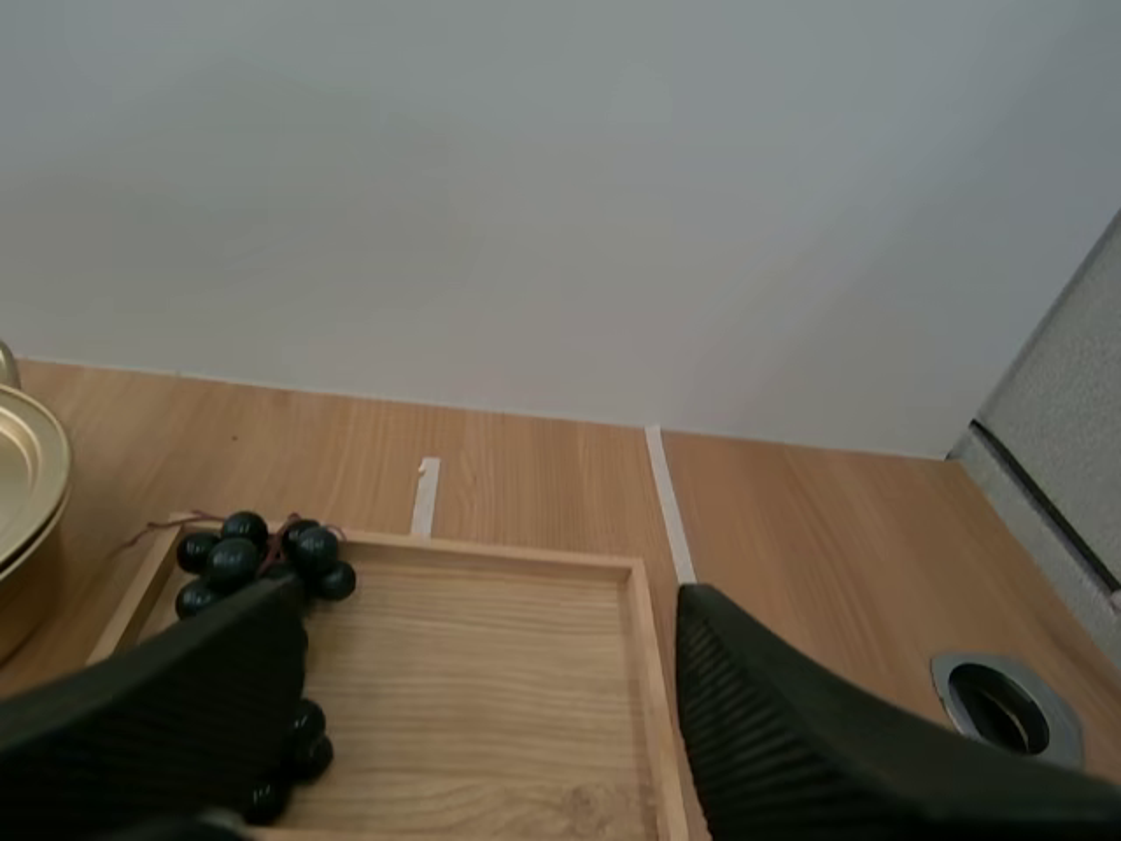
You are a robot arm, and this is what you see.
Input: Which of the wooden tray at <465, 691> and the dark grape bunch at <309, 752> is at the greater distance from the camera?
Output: wooden tray
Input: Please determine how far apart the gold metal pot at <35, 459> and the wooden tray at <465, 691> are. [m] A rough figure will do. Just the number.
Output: 0.23
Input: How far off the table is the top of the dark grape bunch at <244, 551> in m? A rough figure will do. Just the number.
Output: 0.07
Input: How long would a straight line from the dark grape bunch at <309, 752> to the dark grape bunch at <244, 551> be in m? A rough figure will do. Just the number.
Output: 0.09
